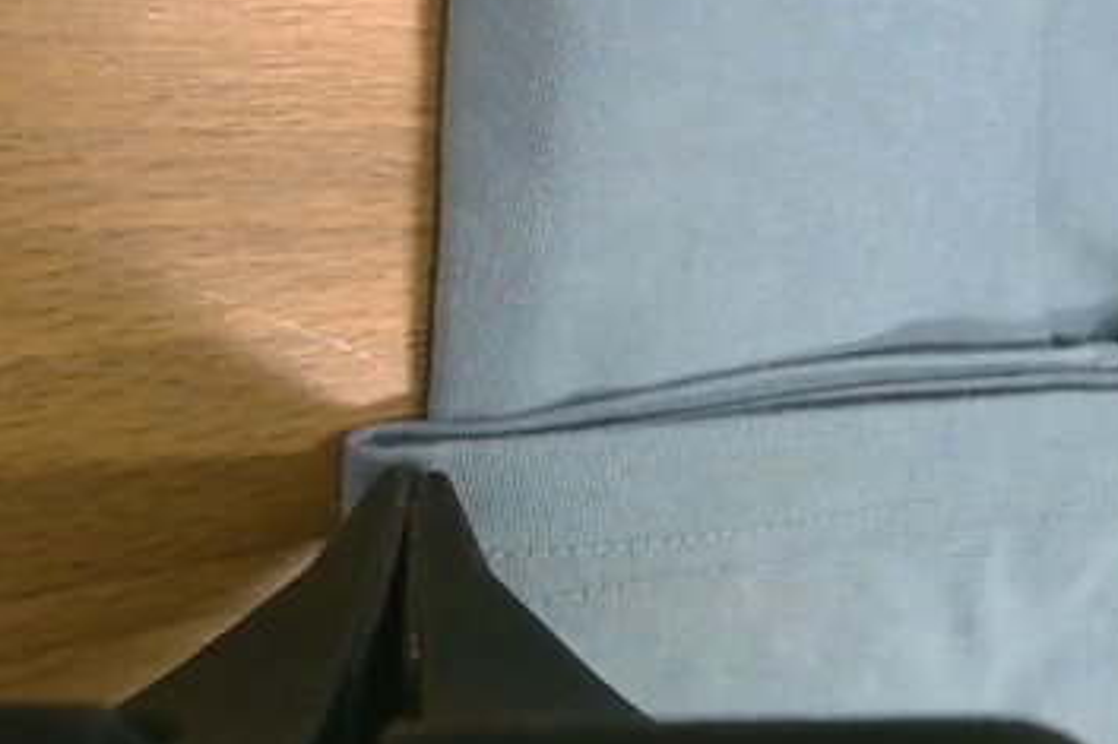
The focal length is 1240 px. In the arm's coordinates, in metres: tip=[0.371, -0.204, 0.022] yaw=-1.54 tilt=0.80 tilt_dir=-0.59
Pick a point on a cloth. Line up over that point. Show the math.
Cloth: at (948, 327)
Spot straight below the gripper: (381, 482)
Error right in the image: about 0.090 m
Error up in the image: about 0.011 m
Image right, in the arm's axes = (cos(yaw), sin(yaw)) = (cos(-1.54), sin(-1.54)) = (0.031, -1.000)
Image up, in the arm's axes = (-sin(yaw), cos(yaw)) = (1.000, 0.031)
Move = error right * image right + error up * image up = 0.090 * (0.031, -1.000) + 0.011 * (1.000, 0.031) = (0.014, -0.090) m
Target = tip + move = (0.371, -0.204) + (0.014, -0.090) = (0.385, -0.294) m
Length of the move = sqrt(0.014^2 + (-0.090)^2) = 0.091 m
Already lined up (within 0.02 m)? 0.091 >= 0.02, so no
